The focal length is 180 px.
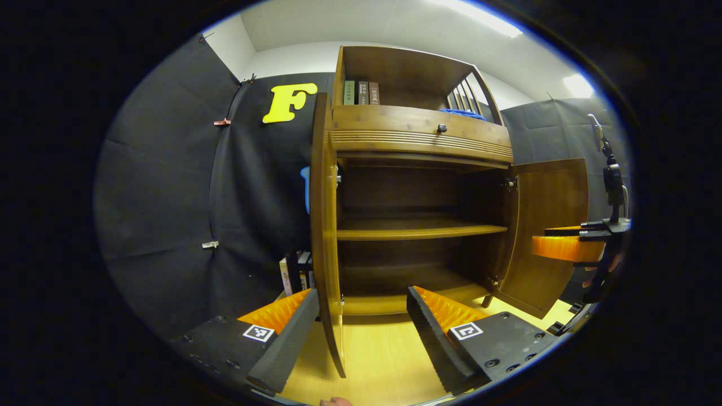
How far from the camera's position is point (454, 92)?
27.21 inches

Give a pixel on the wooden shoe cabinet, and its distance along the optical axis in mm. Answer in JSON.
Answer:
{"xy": [417, 143], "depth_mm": 416}

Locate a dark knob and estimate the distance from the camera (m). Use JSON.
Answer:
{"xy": [442, 128], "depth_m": 0.395}

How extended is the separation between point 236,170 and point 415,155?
835 mm

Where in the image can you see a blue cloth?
(462, 113)

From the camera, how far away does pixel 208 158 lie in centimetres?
63.1

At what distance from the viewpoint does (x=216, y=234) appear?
0.697 metres

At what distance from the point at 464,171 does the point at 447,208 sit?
0.739ft

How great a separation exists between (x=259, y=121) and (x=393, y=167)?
759mm

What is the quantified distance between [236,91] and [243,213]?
87.7cm

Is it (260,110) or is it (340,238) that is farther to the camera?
(260,110)

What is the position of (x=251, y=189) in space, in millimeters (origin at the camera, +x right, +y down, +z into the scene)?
(-529, -96, 772)

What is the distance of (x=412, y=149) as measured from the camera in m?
0.415

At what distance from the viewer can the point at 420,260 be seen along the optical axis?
2.720 ft

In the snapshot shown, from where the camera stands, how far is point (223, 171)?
71.2 centimetres

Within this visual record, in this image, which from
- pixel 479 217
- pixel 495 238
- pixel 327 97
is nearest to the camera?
pixel 327 97

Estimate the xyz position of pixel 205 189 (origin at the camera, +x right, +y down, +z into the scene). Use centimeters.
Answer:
(-74.5, -9.4, 63.4)

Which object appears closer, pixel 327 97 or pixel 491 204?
pixel 327 97

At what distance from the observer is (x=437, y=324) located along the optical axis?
77mm

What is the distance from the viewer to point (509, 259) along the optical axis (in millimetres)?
413
